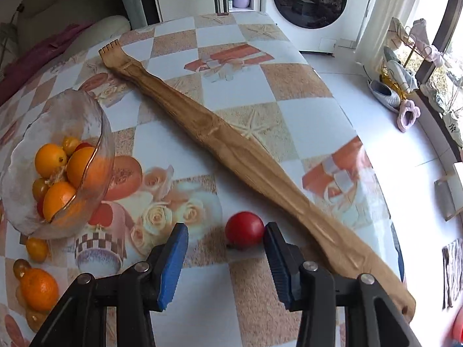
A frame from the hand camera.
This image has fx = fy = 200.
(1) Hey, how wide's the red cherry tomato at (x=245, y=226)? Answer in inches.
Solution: 0.9
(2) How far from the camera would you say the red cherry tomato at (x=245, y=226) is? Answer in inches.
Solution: 4.3
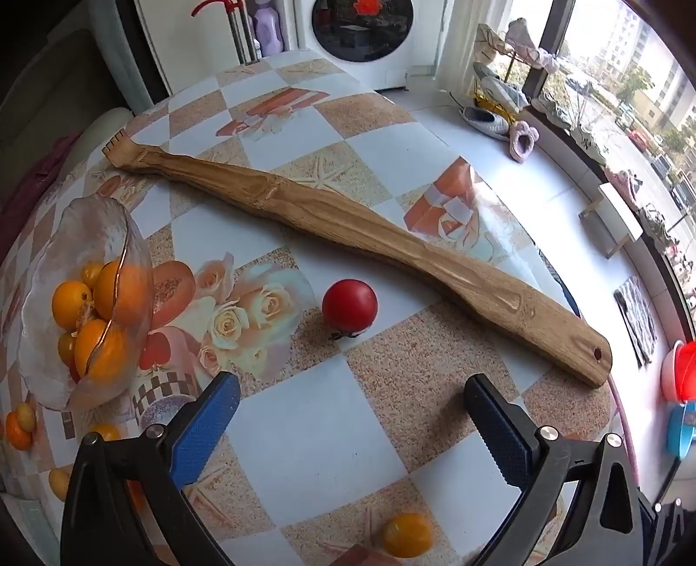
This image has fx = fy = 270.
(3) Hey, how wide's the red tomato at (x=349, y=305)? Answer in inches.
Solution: 0.9
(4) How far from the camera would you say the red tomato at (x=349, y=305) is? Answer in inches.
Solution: 4.4
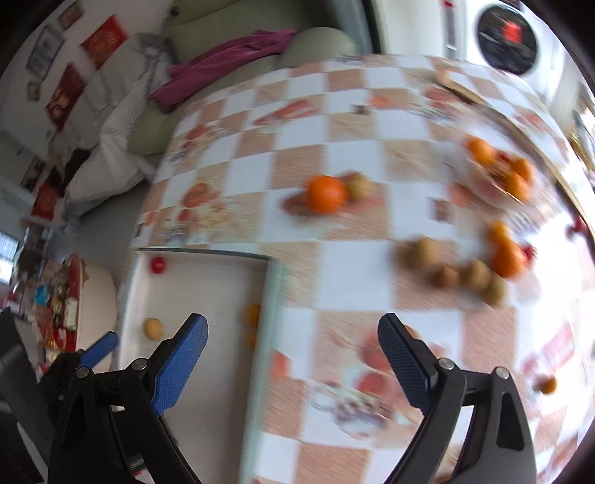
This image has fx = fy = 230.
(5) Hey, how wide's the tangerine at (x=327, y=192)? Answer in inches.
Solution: 1.5
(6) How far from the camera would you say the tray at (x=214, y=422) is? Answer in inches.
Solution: 7.0
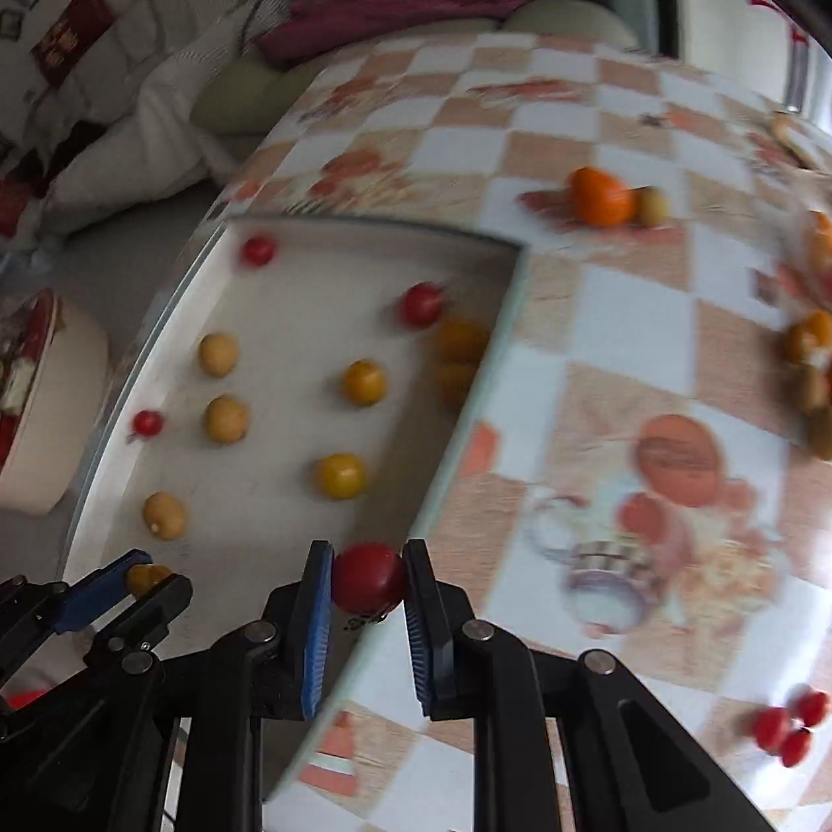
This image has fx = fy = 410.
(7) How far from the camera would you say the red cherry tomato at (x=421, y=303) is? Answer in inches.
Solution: 7.2
